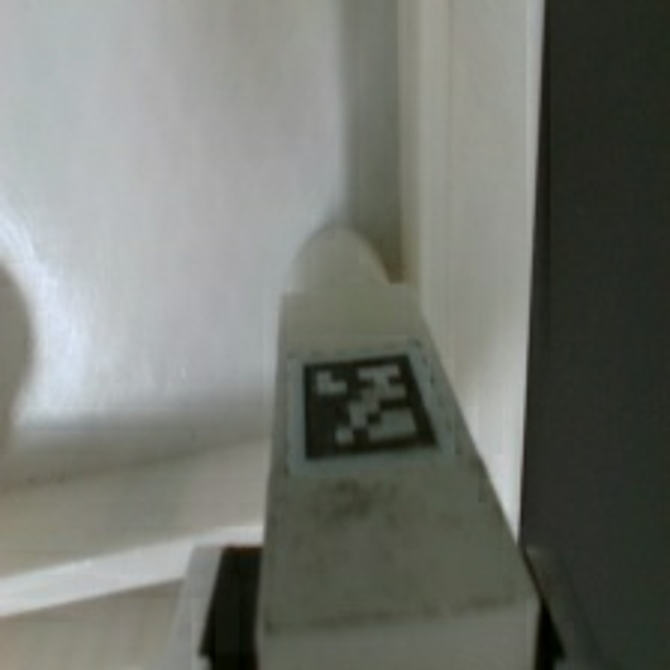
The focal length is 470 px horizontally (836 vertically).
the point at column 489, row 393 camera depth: 0.119 metres.
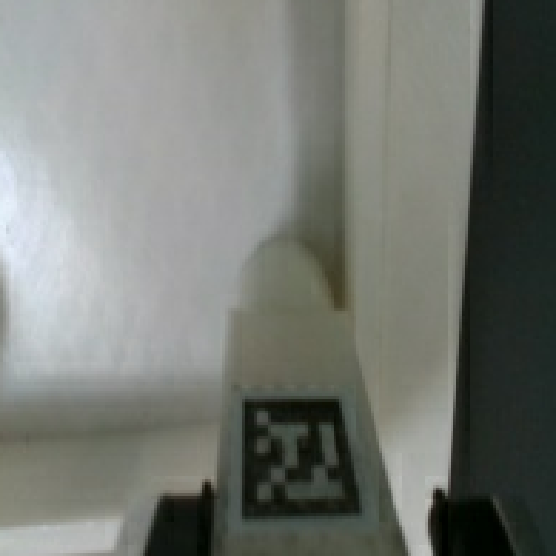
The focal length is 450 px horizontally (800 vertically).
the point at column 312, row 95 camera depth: 0.124 metres.
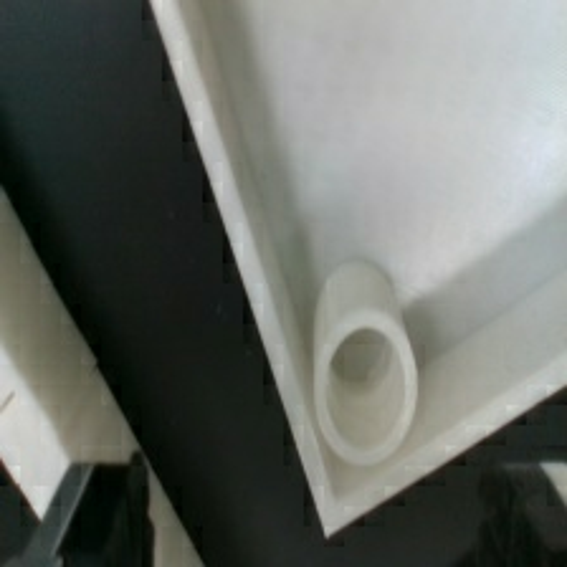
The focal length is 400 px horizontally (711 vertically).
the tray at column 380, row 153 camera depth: 0.137 metres.
